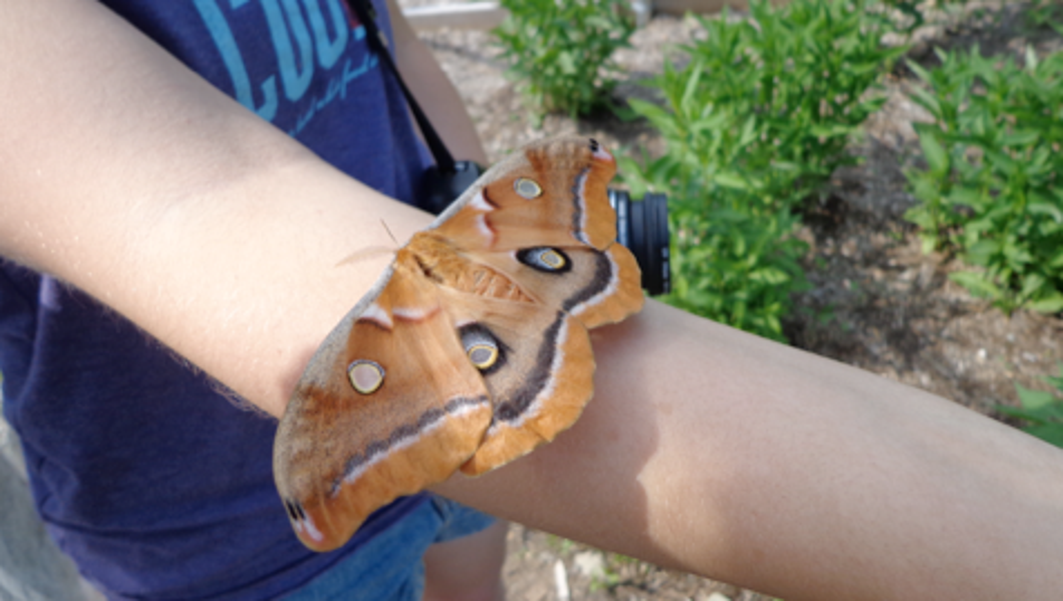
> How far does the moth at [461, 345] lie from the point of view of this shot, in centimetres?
23.2 centimetres.
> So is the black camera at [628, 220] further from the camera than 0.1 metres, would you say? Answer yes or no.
Yes.
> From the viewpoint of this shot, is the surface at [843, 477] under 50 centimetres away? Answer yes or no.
Yes.
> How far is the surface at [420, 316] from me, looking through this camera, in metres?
0.237 metres.
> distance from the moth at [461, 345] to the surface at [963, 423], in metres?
0.136 metres.
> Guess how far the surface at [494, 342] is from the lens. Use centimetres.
23.4 centimetres.
